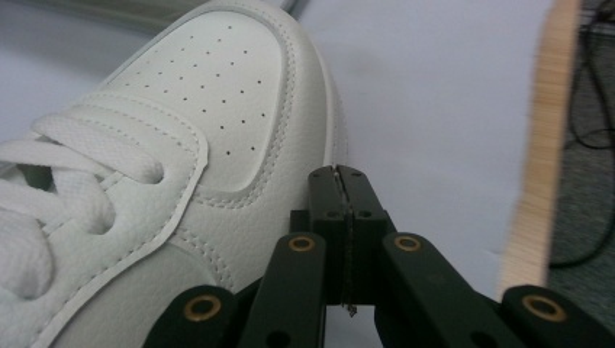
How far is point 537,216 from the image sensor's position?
0.143 metres

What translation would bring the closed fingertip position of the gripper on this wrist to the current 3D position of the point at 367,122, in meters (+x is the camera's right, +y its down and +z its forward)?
(0.021, -0.032, 0.045)

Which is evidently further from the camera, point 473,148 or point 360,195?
point 473,148

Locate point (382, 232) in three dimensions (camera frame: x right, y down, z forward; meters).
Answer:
(0.018, 0.014, 0.077)

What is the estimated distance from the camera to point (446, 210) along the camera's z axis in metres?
0.134

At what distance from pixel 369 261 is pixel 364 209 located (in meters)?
0.013

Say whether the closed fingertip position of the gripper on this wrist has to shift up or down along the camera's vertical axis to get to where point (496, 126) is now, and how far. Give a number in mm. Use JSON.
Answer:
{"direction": "up", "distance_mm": 28}

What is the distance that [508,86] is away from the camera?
0.152 metres

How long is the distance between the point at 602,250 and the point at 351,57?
0.818 m

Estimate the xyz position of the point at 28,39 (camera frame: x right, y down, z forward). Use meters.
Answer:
(-0.206, -0.099, 0.232)

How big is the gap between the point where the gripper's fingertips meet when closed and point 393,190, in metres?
0.041

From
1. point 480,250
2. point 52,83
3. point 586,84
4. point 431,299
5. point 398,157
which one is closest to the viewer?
point 431,299

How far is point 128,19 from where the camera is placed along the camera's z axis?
215mm

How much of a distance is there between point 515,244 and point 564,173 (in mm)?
801

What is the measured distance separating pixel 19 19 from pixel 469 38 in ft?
1.056

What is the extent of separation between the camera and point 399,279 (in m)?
0.062

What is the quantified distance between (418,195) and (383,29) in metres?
0.100

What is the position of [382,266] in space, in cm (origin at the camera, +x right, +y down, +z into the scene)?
(1.7, 2.1, 7.2)

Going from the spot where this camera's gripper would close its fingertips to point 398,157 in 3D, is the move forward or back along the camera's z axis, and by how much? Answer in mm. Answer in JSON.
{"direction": "forward", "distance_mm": 34}

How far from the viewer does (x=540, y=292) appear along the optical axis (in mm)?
57

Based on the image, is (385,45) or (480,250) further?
(385,45)

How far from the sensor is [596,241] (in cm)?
67.8

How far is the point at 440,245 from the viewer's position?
128mm

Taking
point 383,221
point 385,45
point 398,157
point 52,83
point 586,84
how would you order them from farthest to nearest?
1. point 586,84
2. point 52,83
3. point 385,45
4. point 398,157
5. point 383,221

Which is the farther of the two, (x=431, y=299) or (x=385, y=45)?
(x=385, y=45)

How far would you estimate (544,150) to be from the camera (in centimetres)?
15.4
